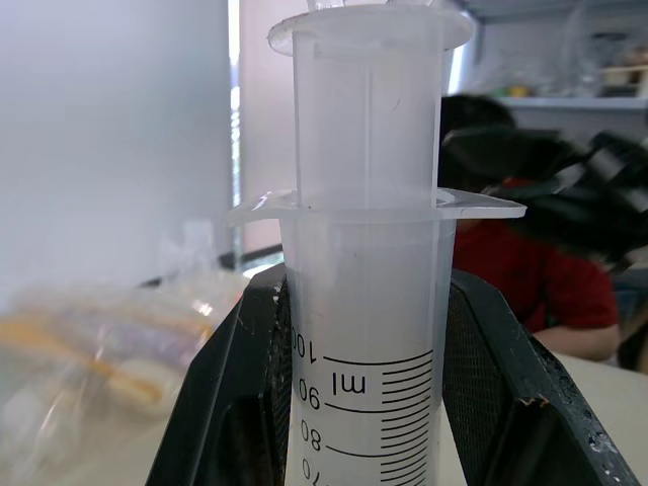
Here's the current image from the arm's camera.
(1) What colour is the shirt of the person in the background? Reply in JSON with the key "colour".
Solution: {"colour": "red"}
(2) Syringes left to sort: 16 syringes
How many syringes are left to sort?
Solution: 16 syringes
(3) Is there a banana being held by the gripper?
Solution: No, the gripper is not holding a banana.
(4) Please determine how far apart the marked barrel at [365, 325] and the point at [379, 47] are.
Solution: 0.05 m
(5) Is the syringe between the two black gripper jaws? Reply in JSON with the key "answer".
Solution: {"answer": "yes"}
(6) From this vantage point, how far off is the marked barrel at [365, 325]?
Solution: 0.08 m
